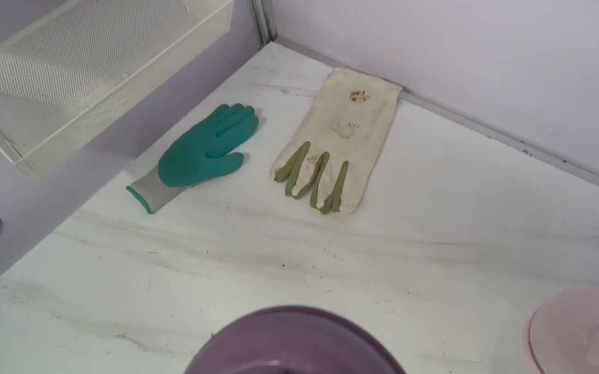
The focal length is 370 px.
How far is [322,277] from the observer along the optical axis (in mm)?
465

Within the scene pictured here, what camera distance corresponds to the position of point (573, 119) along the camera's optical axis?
1.586 feet

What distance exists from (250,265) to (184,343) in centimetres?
11.7

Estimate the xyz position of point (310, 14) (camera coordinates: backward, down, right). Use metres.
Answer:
(-0.684, -0.292, 0.019)

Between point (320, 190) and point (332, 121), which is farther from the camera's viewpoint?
point (332, 121)

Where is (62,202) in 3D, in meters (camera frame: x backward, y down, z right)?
(-0.591, 0.024, -0.384)

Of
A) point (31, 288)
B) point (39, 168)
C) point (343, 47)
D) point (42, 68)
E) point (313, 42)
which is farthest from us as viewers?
point (313, 42)

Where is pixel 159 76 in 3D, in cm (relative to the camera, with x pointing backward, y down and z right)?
(-48.4, -13.5, -18.4)

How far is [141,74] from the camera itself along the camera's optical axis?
44.5 cm

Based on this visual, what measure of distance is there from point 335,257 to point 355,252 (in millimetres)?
26

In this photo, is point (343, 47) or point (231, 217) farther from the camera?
point (343, 47)

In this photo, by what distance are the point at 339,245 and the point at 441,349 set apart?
0.160 m

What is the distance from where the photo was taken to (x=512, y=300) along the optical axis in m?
0.420

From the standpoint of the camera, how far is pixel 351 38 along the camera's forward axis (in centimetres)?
65.1

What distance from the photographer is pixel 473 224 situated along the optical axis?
0.476 metres

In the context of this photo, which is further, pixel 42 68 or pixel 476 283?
pixel 42 68

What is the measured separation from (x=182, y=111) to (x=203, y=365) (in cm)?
67.4

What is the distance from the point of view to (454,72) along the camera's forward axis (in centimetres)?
55.7

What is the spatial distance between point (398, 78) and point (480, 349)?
41.1 cm

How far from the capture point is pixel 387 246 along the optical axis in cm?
47.5

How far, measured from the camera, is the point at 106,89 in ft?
1.780

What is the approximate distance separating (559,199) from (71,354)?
0.638 meters

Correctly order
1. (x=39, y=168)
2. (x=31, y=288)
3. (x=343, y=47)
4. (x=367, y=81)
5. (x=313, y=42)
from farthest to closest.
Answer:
(x=313, y=42), (x=343, y=47), (x=367, y=81), (x=31, y=288), (x=39, y=168)
